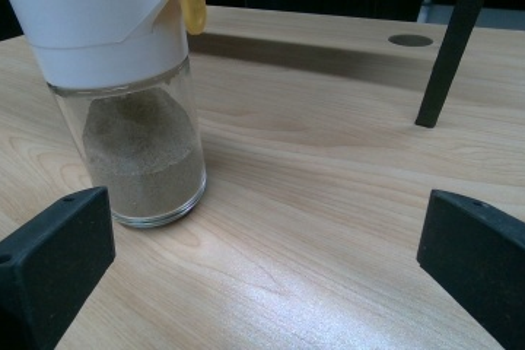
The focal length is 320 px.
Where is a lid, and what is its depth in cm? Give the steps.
Location: (105, 44)
Endpoints: (29, 44), (185, 44)
Size in the image = 185 - 29 = 156 px
Actual size ≈ 5.6 cm
Depth = focal length * actual size / size in the image = 320 * 5.6 / 156 = 11.5 cm
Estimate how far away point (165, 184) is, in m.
0.150
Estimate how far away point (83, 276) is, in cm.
7.7
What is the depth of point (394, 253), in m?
0.149
